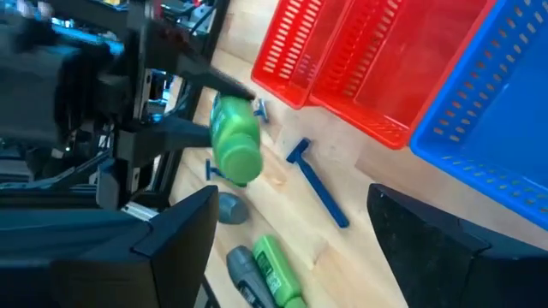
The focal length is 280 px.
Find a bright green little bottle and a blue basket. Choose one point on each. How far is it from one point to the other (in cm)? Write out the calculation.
Bright green little bottle: at (235, 123), depth ≈ 15.0 cm
Blue basket: at (480, 137), depth ≈ 20.7 cm
Difference across the image ≈ 17.7 cm
Depth difference = 20.7 − 15.0 = 5.7 cm
Distance = √(difference across the image² + depth difference²) = √(17.7² + 5.7²) = 18.6 cm
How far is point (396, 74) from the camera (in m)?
0.266
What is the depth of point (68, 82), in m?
0.151
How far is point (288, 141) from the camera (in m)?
0.373
